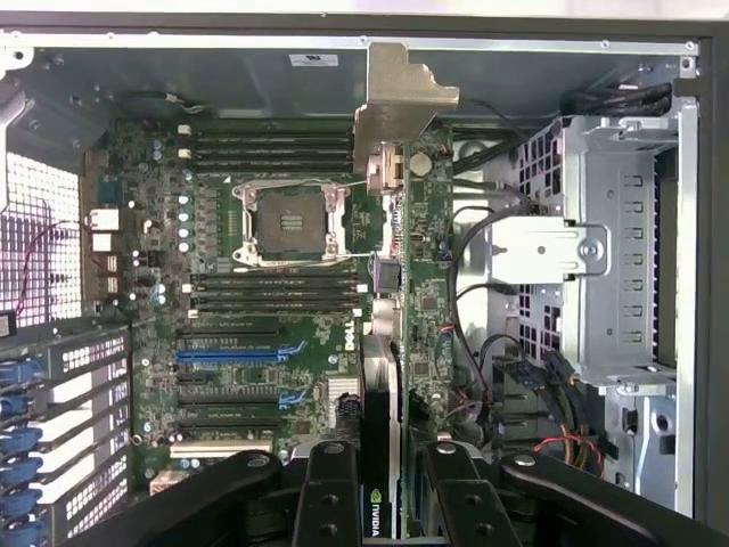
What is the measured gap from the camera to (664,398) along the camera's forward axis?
285 millimetres

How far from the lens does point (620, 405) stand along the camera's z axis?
326mm

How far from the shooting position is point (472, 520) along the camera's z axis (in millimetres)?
76

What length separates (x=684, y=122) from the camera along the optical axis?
260mm

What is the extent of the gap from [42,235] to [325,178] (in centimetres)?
21.5

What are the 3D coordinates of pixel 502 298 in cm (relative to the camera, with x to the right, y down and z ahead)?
(12.9, 1.8, 41.6)

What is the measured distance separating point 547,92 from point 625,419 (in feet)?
0.812

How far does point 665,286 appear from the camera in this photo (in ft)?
1.062

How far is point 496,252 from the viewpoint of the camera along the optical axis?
321mm

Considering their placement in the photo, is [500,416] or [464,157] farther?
[464,157]

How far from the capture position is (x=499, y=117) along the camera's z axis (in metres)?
0.389

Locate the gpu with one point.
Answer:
(411,285)

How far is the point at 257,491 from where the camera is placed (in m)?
0.091

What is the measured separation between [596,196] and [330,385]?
0.259m

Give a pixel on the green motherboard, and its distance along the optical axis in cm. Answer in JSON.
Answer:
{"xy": [228, 331], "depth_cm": 39.2}

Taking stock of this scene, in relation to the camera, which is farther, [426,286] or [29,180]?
[426,286]

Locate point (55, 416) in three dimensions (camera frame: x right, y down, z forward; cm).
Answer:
(-20.4, 9.1, 29.3)

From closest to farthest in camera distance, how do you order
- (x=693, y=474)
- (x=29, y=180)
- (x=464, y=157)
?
1. (x=693, y=474)
2. (x=29, y=180)
3. (x=464, y=157)

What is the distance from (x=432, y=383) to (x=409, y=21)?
11.25 inches
